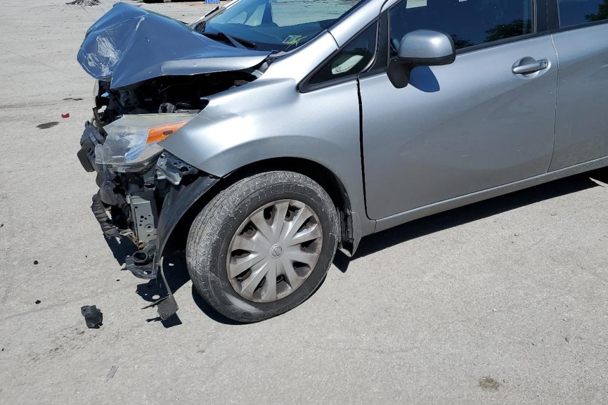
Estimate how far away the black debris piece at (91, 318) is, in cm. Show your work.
Endpoints: (92, 305), (92, 328)
Real size ≈ 12.0 cm
Apparent size = 328 - 305 = 23 px
Focal length ≈ 640 px
Distance from the camera = focal length · real size / apparent size = 640 · 12.0 / 23 = 333.9 cm
